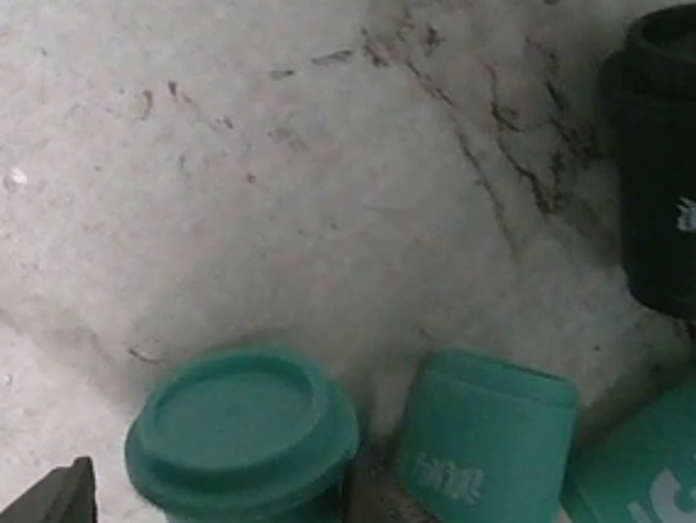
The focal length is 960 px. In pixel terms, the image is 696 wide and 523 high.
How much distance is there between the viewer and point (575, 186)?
0.174 meters

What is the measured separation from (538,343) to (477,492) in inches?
1.45

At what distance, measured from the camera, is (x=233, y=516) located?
132 mm

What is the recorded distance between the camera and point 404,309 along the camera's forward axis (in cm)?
17.1

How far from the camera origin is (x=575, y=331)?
181mm

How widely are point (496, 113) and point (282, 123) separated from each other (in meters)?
0.036

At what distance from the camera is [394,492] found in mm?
127

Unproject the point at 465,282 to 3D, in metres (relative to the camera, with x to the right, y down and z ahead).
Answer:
(0.020, 0.004, 0.173)

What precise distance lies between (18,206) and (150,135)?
2.4 centimetres

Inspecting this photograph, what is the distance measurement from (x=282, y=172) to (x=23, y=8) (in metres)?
0.047

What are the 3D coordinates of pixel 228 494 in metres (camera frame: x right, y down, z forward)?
(-0.017, 0.033, 0.134)

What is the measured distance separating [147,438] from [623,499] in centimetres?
8.3

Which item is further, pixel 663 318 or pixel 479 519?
pixel 663 318

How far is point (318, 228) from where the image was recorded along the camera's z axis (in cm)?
16.3

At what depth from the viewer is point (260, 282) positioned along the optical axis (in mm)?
163

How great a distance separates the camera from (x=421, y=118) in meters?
0.164

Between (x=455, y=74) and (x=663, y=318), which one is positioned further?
(x=663, y=318)

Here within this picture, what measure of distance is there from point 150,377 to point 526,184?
0.238 ft

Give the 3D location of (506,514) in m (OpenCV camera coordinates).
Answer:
(0.025, 0.041, 0.154)

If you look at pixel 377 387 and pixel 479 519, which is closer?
pixel 479 519

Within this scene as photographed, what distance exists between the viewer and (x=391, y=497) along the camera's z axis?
0.406ft
